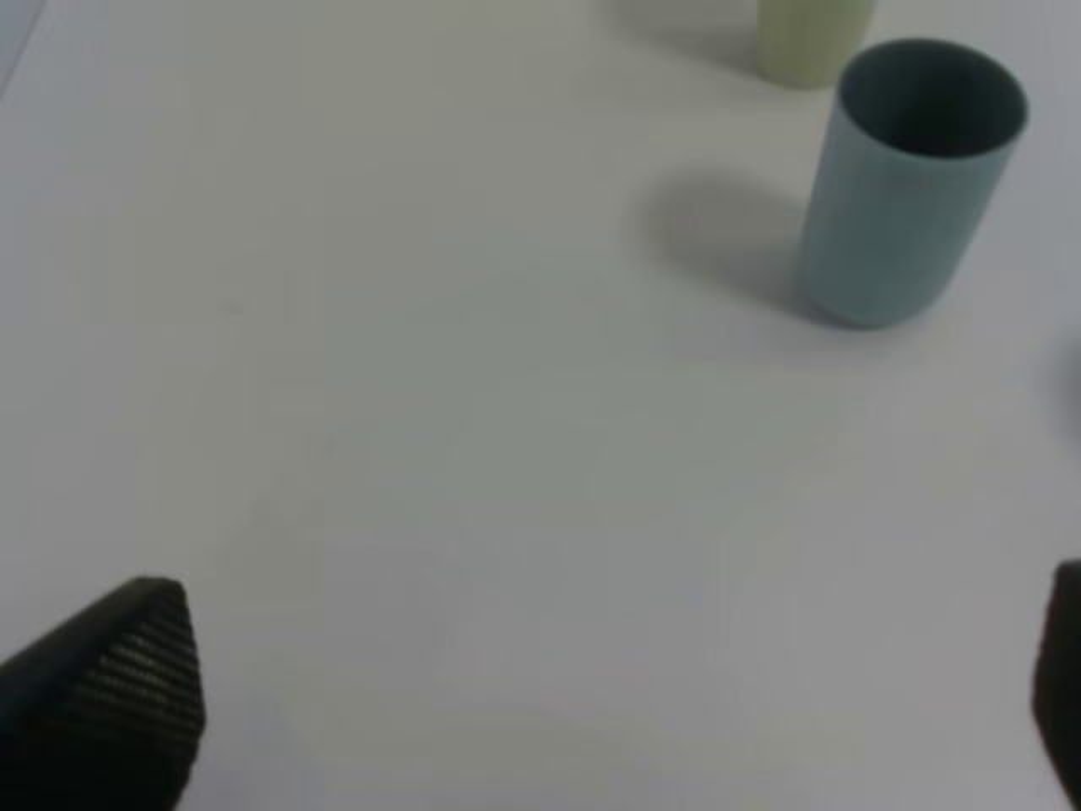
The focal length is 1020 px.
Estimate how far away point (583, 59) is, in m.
0.57
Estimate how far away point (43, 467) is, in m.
0.42
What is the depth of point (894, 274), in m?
0.42
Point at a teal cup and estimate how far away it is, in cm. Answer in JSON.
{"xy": [904, 178], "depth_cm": 38.3}
